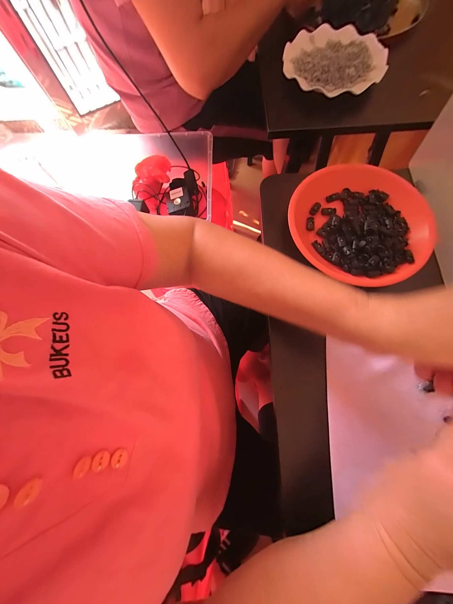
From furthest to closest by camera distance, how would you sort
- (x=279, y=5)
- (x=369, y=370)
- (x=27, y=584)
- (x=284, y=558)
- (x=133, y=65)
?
(x=133, y=65) > (x=279, y=5) > (x=369, y=370) > (x=284, y=558) > (x=27, y=584)

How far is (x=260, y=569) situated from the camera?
0.195 metres

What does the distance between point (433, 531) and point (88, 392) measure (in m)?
0.248

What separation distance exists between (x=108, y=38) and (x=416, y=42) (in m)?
0.811

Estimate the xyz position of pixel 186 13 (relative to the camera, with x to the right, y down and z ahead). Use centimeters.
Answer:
(-6.2, -44.8, 32.1)

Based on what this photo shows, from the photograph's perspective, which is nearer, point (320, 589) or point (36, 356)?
point (36, 356)

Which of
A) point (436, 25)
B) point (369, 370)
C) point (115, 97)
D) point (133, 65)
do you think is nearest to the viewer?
point (369, 370)

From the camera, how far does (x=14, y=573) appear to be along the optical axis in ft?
0.349

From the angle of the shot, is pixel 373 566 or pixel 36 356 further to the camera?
pixel 373 566

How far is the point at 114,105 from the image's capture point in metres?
1.254

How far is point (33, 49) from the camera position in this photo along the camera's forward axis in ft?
4.575

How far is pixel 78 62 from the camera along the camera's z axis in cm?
101.6

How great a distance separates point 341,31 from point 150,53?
394mm

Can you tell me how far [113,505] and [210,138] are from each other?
73.0 centimetres

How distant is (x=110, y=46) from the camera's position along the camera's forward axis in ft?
1.516

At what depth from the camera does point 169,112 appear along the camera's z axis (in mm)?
594

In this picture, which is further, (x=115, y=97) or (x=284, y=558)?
(x=115, y=97)

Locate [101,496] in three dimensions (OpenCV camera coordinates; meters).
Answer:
(-0.087, 0.134, 0.143)

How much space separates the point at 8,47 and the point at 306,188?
2.259 metres

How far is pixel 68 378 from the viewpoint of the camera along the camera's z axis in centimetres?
12.9

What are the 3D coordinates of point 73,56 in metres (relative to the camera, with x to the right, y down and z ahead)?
(-0.744, -1.192, 1.003)

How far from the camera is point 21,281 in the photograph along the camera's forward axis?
0.404 feet

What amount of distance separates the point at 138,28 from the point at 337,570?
83.3cm
